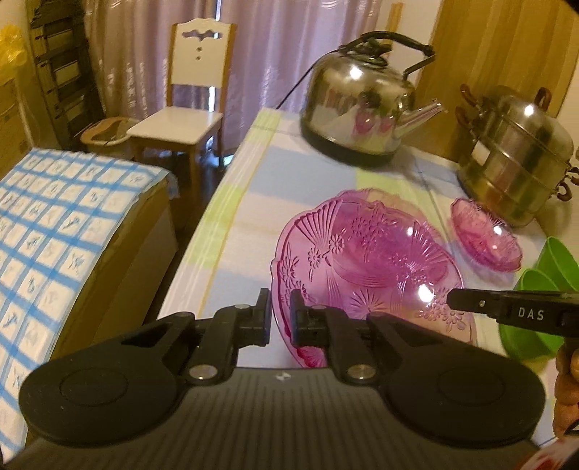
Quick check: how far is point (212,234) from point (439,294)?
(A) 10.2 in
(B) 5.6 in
A
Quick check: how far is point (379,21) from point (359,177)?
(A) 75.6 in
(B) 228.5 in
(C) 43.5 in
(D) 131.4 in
C
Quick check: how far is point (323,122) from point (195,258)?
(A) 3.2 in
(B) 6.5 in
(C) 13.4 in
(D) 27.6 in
C
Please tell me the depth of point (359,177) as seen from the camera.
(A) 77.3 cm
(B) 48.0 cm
B
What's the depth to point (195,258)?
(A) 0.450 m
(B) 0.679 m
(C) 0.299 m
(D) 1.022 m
C
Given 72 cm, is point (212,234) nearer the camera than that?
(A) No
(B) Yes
B
